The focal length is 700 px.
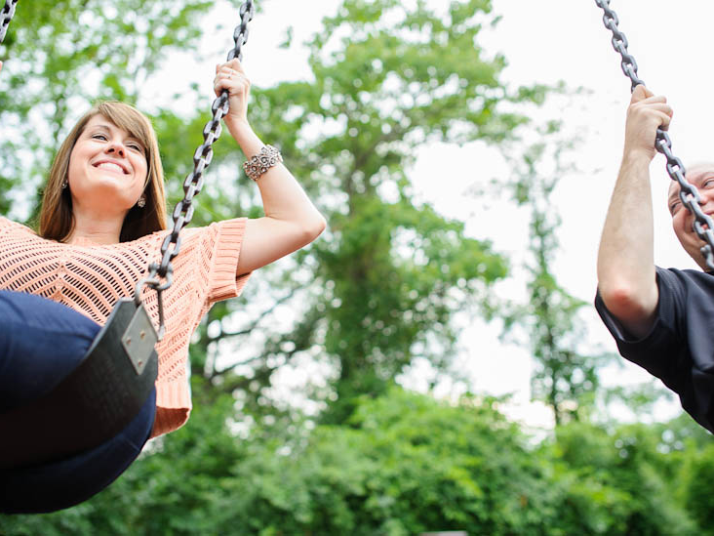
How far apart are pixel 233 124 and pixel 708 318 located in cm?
141

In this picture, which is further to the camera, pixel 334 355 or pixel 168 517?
pixel 334 355

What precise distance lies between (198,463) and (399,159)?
7.40m

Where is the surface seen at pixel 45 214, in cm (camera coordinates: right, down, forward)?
(-92, -16, 207)

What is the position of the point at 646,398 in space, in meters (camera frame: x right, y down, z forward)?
(6.85, 3.09, 16.61)

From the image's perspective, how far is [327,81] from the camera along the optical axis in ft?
41.5

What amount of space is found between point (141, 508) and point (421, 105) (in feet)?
29.0

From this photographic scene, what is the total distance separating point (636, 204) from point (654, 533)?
8866 millimetres

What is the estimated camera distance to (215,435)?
968cm

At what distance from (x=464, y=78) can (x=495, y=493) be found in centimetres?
777

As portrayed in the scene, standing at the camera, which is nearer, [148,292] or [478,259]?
[148,292]

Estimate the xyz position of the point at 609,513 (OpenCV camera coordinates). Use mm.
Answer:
(3184, 3092, 8859)

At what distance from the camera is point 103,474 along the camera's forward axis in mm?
1500

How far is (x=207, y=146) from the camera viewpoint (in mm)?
1663

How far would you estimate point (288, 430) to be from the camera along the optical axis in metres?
10.8

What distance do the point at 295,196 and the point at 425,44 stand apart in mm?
11996

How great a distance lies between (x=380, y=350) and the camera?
13.6 m

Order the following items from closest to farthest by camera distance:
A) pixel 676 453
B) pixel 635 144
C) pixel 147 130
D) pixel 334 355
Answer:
pixel 635 144 → pixel 147 130 → pixel 676 453 → pixel 334 355

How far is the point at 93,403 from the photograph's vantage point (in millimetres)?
1282

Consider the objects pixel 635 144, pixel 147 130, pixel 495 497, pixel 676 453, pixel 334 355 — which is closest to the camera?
pixel 635 144

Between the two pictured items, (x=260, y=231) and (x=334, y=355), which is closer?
(x=260, y=231)

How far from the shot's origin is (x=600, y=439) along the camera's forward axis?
10158mm

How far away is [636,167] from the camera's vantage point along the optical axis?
1.73 m
